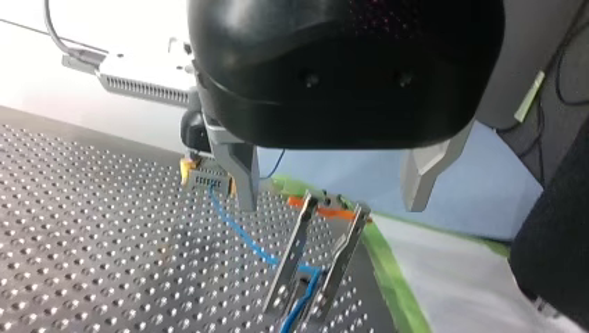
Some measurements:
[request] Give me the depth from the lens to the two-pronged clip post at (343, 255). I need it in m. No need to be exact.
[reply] 0.19 m
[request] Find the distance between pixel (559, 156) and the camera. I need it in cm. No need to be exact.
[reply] 96 cm
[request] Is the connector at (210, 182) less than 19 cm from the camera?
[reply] no
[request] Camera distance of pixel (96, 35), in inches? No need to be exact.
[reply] 39 in
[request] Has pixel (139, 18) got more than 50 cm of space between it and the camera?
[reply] yes
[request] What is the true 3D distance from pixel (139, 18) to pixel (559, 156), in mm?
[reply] 1023 mm
